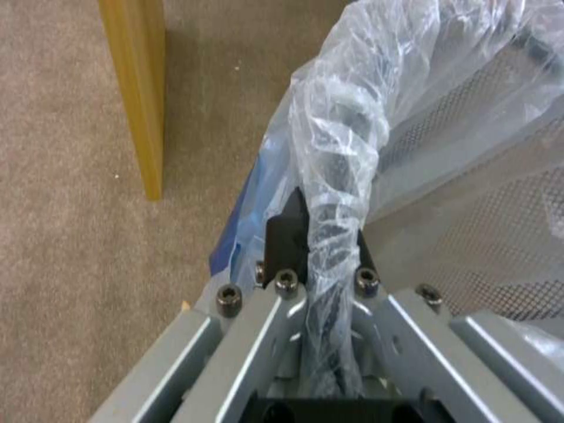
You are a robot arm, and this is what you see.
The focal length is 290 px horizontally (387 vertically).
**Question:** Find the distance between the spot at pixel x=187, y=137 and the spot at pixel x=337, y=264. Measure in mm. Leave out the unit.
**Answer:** 514

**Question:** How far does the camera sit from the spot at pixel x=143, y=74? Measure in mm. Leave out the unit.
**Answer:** 374

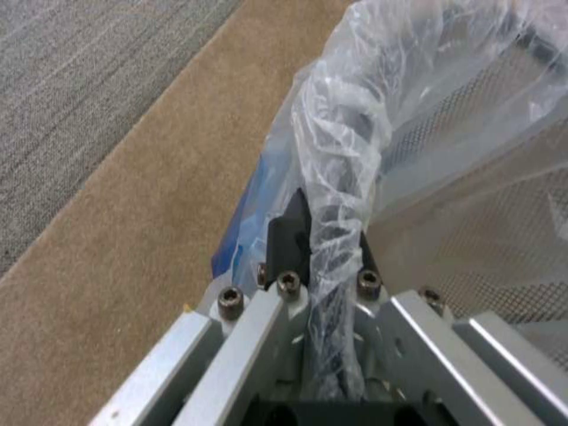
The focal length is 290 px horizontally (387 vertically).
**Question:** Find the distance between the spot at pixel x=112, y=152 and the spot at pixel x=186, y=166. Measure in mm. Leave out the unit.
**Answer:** 117

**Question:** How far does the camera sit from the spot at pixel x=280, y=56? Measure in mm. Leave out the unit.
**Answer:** 633

